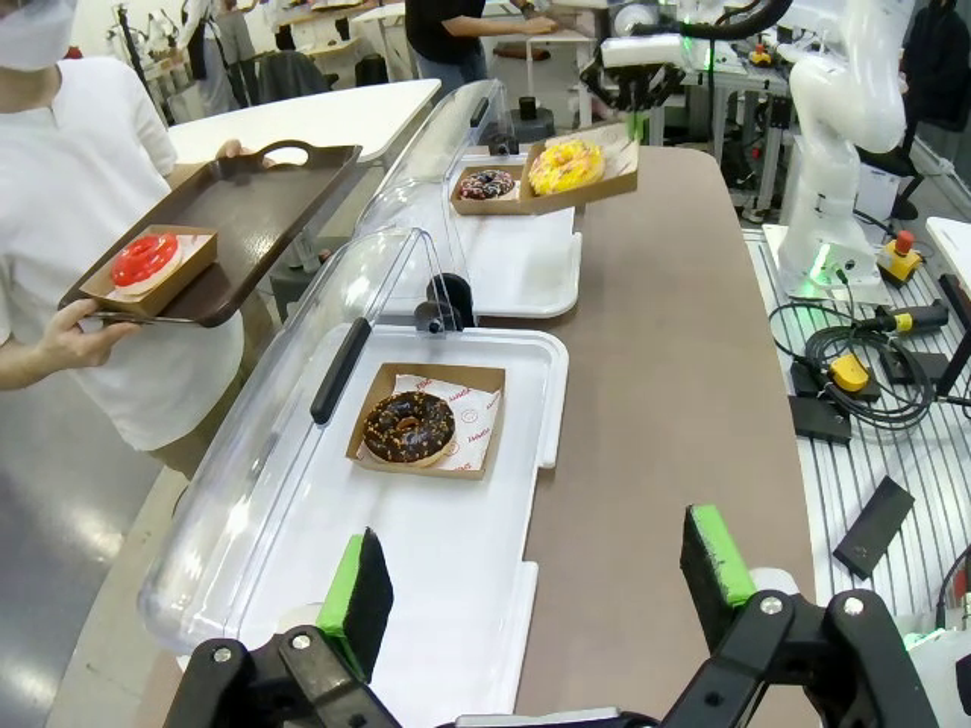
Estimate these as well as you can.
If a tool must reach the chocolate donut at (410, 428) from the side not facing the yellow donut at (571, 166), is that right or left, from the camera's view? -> left
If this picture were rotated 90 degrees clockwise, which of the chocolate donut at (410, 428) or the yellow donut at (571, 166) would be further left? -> the chocolate donut
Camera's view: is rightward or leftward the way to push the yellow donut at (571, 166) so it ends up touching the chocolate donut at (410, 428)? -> leftward
